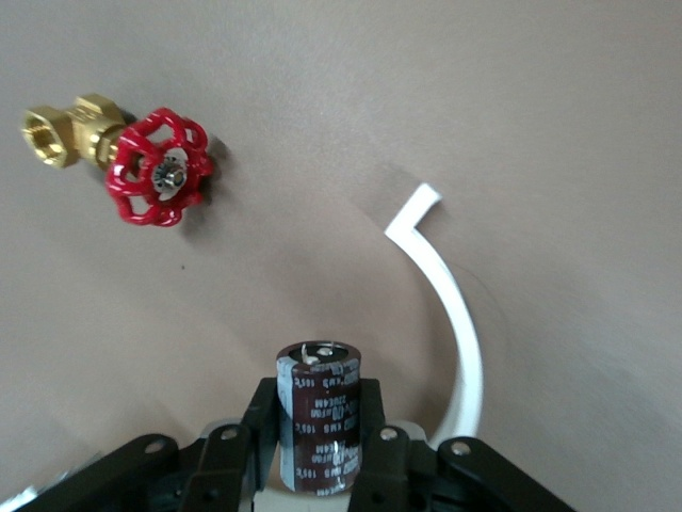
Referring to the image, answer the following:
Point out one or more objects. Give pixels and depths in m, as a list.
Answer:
- red handwheel (155, 170): 0.162 m
- electrolytic capacitor (317, 389): 0.135 m

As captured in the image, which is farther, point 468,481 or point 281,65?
point 281,65

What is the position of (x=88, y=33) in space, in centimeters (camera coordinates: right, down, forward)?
(-12.7, -11.3, 20.4)

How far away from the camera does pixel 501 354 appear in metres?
0.187

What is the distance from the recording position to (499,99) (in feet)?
0.575

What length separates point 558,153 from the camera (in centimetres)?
17.4

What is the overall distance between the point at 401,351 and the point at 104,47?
208 millimetres

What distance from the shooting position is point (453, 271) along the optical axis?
18.6 centimetres

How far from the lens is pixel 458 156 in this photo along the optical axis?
18.1 cm

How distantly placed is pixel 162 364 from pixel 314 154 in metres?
0.135

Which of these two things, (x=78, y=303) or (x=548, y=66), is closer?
(x=548, y=66)

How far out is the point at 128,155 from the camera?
155 mm

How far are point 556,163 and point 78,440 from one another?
0.937 feet

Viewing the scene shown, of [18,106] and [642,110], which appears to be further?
[18,106]

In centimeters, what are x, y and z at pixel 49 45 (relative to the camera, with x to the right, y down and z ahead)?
(-15.0, -10.9, 20.8)

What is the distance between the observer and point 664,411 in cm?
17.7

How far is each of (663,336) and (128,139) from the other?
231 millimetres

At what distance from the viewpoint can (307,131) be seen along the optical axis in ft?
0.625
